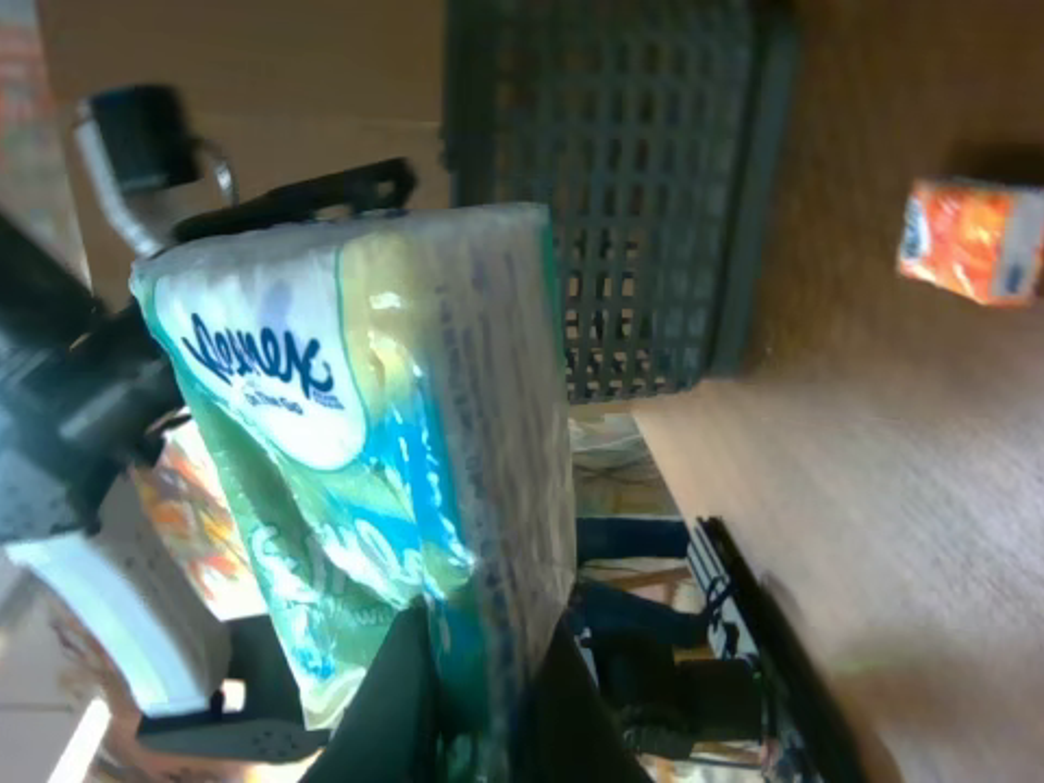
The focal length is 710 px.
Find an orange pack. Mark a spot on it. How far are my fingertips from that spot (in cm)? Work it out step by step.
Where the fingertips would meet: at (475, 648), depth ≈ 9.5 cm
Orange pack: at (977, 225), depth ≈ 33.3 cm
Ahead = object depth − fingertip depth = 33.3 − 9.5 = 23.8 cm
Right of the fingertips ≈ 23.9 cm
Down from the fingertips ≈ -11.3 cm
Straight-line distance = √(ahead² + right² + down²) = √(23.8² + 23.9² + (-11.3)²) = 35.6 cm
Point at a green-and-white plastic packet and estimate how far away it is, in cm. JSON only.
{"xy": [355, 333], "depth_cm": 7.1}
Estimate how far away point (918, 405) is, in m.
0.418
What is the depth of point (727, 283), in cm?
63.6
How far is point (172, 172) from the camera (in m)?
0.311
